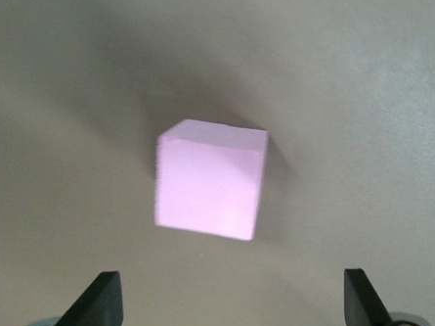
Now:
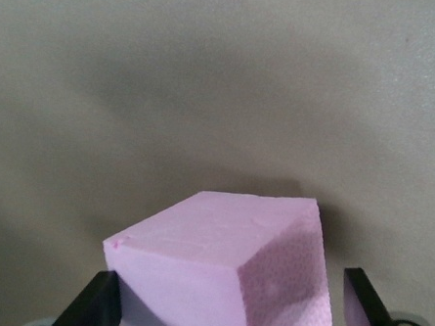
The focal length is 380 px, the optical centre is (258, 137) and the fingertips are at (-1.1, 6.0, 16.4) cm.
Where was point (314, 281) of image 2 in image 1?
[257, 180]
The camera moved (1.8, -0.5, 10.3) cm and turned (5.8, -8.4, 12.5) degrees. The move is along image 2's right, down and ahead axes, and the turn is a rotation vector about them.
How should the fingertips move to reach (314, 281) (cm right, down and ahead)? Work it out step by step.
In image 1: (257, 180)
Lens distortion: small
Without the rotation = (257, 180) rotated by (-5.8, 8.4, -12.5) degrees = (327, 213)
Shift in y = 213 − 281 = -68 px
Pixels from centre = 213 − 137 = 76 px
Depth = (focal length × move down − pixels from centre × move ahead) ÷ shift = (380 × (-0.5) − 76 × 10.3) ÷ (-68) = (-190 − 782.8) ÷ (-68) = -972.8 ÷ (-68) = 14.3 cm
Right of the camera = (x − centre x) × depth ÷ focal length = (314 − 258) × 14.3 ÷ 380 = 2.1 cm
Down from the camera = (y − centre y) × depth ÷ focal length = (281 − 137) × 14.3 ÷ 380 = 5.4 cm
From the fingertips = (right, down, depth) − fingertips = (2.1, 5.4, 14.3) − (-1.1, 6.0, 16.4) = (3.2, -0.6, -2.1) cm
Would the fingertips close on that exact spot? maybe
